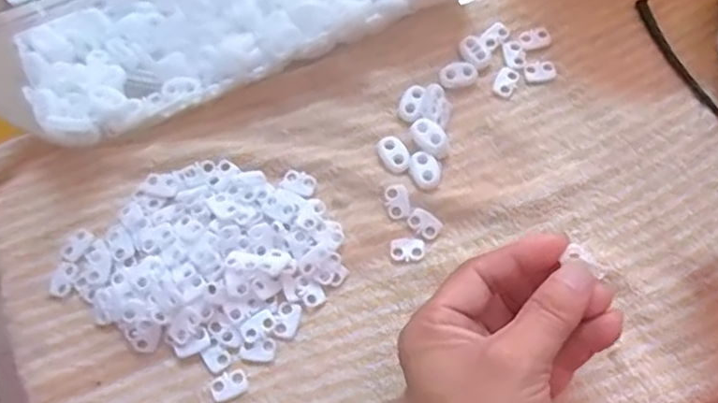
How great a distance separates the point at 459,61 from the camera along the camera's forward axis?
0.39 metres

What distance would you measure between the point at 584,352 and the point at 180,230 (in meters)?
0.22

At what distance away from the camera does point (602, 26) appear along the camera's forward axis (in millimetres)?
394

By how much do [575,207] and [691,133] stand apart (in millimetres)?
82

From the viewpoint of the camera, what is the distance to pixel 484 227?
35.5 cm

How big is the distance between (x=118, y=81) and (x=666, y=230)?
31.5 cm

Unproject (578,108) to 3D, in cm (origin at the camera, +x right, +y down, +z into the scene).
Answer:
(12.8, -5.4, 37.7)

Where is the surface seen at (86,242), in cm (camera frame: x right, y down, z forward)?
(-14.8, 2.3, 36.6)

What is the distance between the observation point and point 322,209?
0.36 metres

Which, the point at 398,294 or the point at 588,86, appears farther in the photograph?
the point at 588,86

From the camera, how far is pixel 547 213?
355mm

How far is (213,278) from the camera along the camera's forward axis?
1.140 feet

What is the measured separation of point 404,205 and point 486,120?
0.07 metres

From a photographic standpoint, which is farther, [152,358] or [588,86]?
[588,86]

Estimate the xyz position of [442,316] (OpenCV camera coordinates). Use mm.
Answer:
(37, 51, 288)

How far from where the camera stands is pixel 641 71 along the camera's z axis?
383mm

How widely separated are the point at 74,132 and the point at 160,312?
0.11 meters

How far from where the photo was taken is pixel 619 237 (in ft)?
1.15

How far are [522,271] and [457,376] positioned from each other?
61mm

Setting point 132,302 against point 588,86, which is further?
point 588,86

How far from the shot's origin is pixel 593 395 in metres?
0.32
